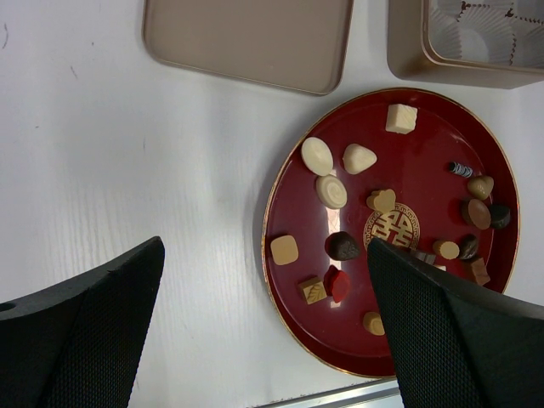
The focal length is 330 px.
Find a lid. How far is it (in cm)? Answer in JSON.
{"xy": [247, 38], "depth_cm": 30.7}
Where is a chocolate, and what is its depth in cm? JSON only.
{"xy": [316, 155], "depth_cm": 31.6}
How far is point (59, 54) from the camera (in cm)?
27.3
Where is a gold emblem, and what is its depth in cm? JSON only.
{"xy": [393, 228], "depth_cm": 36.1}
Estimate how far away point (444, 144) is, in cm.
36.8
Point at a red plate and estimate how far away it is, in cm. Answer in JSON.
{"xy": [425, 162], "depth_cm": 36.4}
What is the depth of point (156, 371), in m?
0.316
